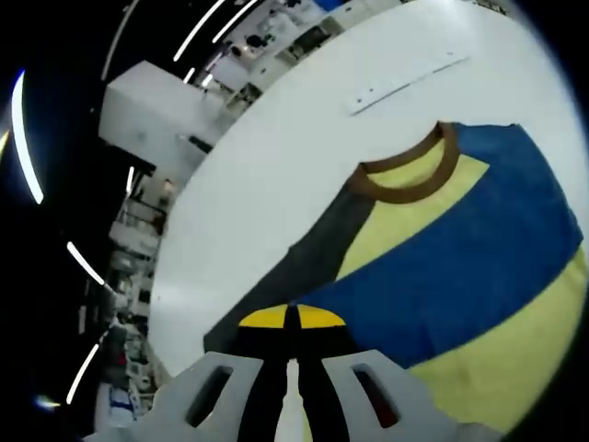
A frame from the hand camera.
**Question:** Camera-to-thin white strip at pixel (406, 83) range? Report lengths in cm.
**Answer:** approx. 22.4 centimetres

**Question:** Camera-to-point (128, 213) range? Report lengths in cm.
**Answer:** approx. 422.9 centimetres

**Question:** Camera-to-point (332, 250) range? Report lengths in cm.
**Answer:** approx. 22.7 centimetres

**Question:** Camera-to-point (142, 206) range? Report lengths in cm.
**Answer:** approx. 460.3 centimetres

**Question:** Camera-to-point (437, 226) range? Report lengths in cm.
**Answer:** approx. 14.3 centimetres

